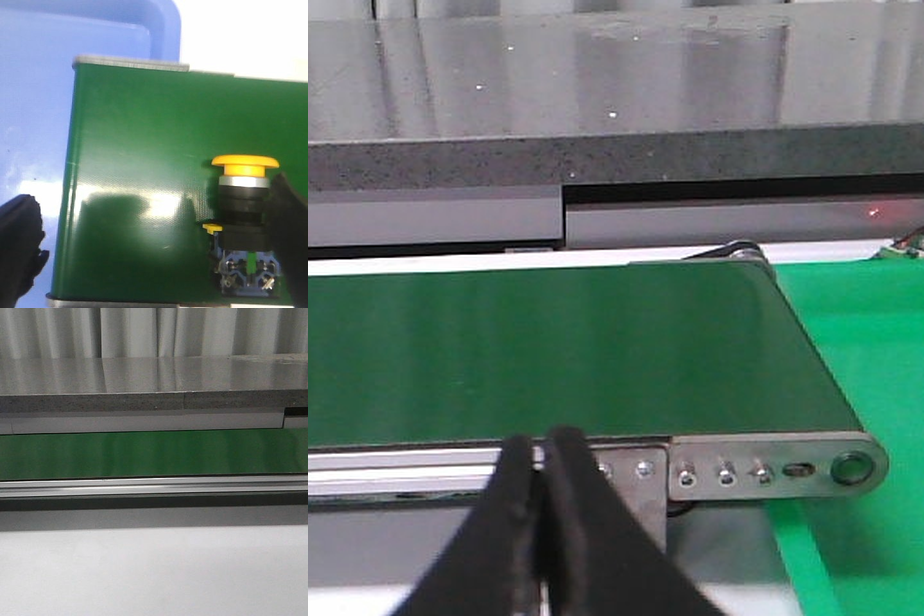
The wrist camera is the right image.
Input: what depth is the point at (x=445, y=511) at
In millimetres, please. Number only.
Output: 362
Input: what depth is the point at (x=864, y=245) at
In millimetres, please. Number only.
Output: 621
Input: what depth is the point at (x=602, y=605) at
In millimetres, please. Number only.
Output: 72
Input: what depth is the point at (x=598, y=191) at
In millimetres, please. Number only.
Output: 611
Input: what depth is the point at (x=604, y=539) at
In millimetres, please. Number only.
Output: 84
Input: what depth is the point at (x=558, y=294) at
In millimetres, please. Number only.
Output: 403
